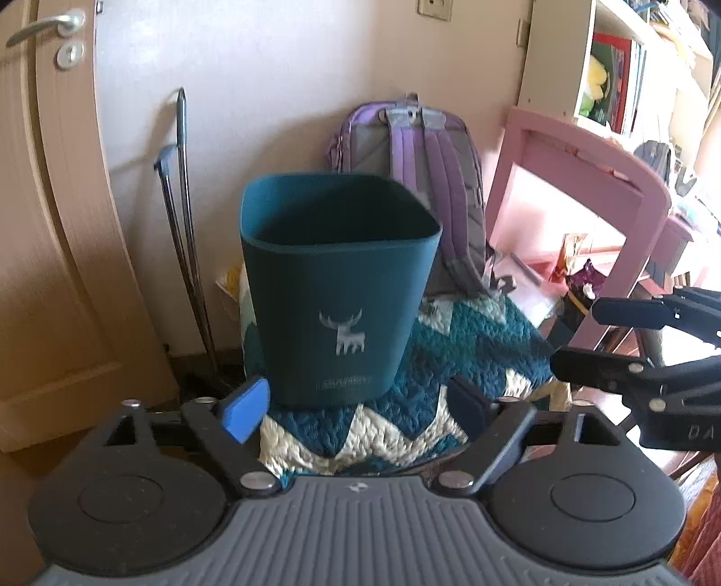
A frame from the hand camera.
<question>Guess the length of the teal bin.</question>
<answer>roughly 35.4 cm</answer>
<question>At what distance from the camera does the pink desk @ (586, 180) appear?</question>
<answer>roughly 58.0 cm</answer>
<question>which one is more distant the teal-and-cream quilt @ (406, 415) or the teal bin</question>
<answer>the teal-and-cream quilt</answer>
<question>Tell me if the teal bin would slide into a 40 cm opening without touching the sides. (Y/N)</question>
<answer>Y</answer>
